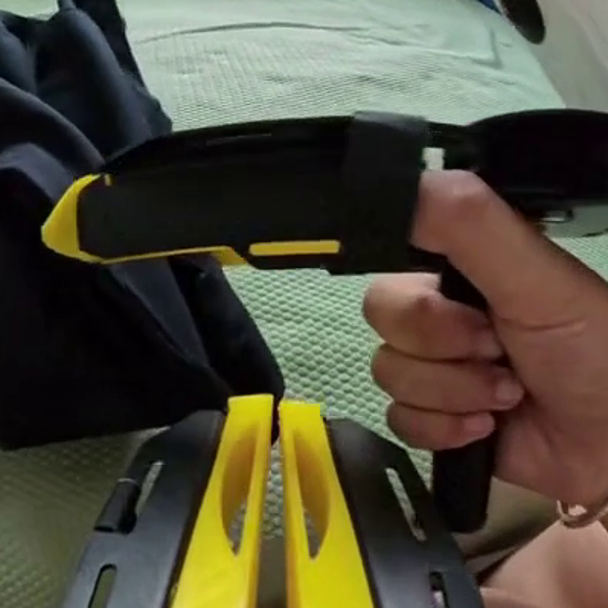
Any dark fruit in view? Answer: Nope
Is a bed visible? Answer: Yep
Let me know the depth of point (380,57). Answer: 0.680 m
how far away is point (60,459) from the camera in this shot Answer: 0.234 m
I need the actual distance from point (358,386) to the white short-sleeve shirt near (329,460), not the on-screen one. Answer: Not in frame
